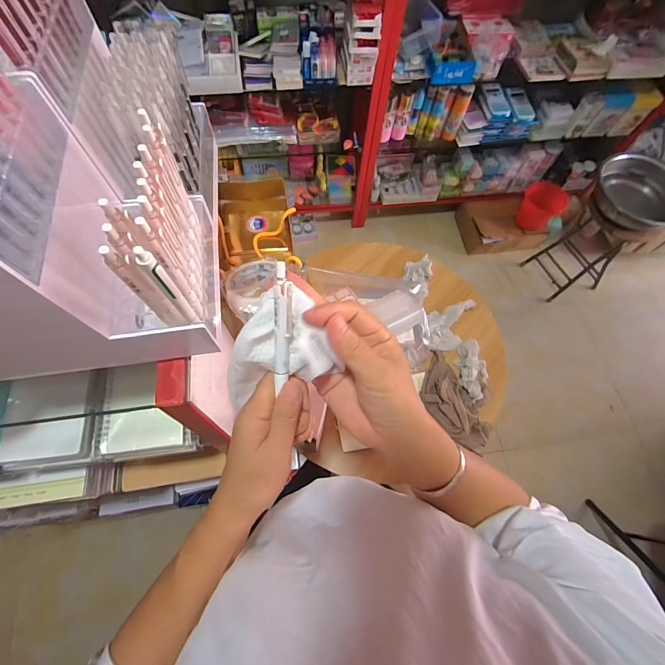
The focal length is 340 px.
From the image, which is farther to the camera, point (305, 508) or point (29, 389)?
point (29, 389)

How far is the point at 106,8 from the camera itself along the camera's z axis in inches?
40.69

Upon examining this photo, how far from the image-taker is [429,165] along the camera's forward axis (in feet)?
4.983

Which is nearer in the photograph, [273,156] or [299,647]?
[299,647]

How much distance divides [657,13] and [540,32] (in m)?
0.368

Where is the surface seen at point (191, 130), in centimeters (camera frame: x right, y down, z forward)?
(-15.5, -22.3, 38.0)

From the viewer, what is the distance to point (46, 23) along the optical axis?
0.274 meters

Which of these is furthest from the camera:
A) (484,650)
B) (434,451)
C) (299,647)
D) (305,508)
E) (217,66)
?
(217,66)

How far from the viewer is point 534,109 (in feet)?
4.392

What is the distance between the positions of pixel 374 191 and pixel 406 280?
87.5 centimetres

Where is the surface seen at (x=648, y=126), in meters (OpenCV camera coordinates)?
(1.284, -0.835, 1.400)

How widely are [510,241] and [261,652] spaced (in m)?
1.740

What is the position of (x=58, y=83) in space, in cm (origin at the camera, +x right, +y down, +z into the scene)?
(-22.4, -20.4, 28.2)

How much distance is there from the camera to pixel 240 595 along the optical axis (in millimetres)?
256

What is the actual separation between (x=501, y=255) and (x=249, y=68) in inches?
54.57

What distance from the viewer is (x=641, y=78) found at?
1189 millimetres

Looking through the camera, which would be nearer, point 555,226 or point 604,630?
point 604,630

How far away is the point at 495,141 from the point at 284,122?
2.793 ft

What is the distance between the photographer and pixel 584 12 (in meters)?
1.207

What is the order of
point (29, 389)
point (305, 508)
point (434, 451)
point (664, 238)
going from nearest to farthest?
point (434, 451)
point (305, 508)
point (29, 389)
point (664, 238)

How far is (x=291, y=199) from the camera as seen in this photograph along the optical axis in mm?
1577

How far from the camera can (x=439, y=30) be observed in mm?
1121

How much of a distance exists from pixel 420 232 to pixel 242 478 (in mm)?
1757
